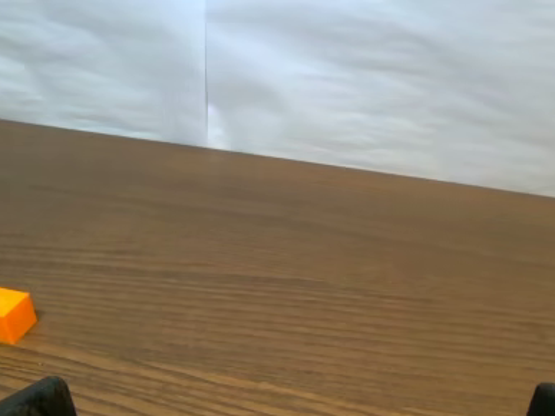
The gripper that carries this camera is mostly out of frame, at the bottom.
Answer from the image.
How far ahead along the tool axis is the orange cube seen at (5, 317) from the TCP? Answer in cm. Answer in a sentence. The along-axis distance from the fingertips to the orange cube seen at (5, 317) works out to 18.4 cm.
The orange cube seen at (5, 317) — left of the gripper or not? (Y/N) Y.
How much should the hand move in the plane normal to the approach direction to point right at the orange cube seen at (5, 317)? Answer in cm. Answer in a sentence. The sideways and vertical offset from the gripper's axis to the orange cube seen at (5, 317) is 20.2 cm to the left and 10.8 cm down.
